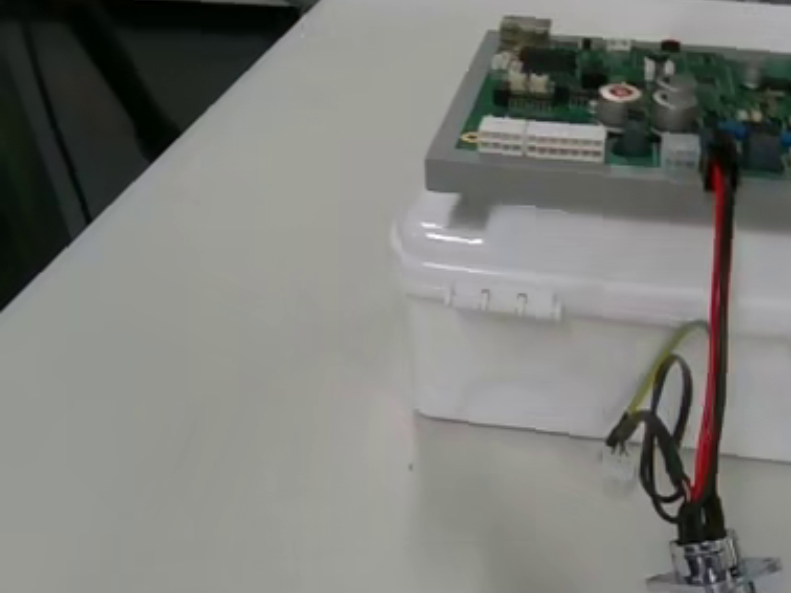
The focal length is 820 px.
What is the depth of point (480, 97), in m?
0.385
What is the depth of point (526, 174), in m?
0.329
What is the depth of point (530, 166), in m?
0.329
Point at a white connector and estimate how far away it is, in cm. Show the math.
Pixel: (538, 139)
Opposite edges: (525, 139), (605, 143)
Span in the image = √((605 − 525)² + (143 − 139)²) = 80 px
Actual span ≈ 3.2 cm
Distance from the camera = focal length × actual span / span in the image = 820 × 3.2 / 80 = 32.8 cm
